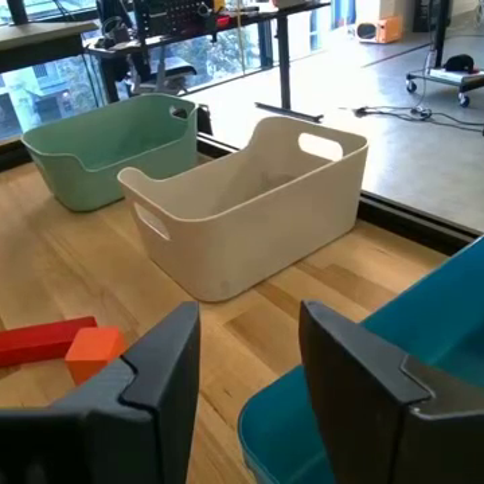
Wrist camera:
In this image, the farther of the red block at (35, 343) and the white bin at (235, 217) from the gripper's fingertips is the red block.
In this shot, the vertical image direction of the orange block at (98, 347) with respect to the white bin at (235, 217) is down.
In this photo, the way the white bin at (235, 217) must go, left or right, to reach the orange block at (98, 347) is left.
